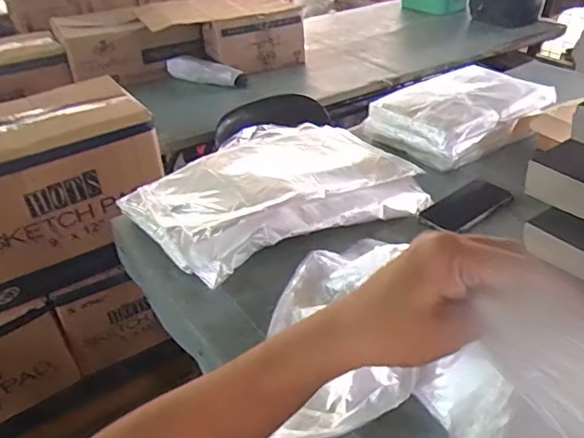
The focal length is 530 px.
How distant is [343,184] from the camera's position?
35.30 inches

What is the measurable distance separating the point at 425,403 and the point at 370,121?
701 millimetres

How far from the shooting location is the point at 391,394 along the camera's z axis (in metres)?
0.566

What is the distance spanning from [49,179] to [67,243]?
7.40 inches

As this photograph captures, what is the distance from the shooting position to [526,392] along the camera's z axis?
24.7 centimetres

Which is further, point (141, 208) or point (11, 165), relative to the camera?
point (11, 165)

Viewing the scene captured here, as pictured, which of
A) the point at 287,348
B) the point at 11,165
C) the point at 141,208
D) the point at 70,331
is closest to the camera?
the point at 287,348

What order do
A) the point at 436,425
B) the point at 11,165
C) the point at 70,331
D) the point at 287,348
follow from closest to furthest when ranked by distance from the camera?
the point at 287,348 < the point at 436,425 < the point at 11,165 < the point at 70,331

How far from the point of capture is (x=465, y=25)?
98.18 inches

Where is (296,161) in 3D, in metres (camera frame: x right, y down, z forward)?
(0.008, -0.106, 0.992)

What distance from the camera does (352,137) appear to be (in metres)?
1.064

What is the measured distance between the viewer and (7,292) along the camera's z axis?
1.449 metres

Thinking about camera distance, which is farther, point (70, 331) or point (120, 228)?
point (70, 331)

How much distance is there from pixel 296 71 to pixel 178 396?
1942 mm

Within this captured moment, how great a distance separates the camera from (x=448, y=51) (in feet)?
7.182

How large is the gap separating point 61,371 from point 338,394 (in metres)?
1.251

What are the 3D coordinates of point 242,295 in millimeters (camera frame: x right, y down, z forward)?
(-76, 118, 829)

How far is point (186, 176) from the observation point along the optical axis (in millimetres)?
1005

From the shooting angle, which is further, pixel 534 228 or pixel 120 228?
pixel 120 228

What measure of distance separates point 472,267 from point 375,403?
0.353 meters

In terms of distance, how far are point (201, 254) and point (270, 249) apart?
10.4 cm

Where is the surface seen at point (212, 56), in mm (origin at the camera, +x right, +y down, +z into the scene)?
(-311, -645, 2138)

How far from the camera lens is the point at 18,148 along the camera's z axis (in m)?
1.410
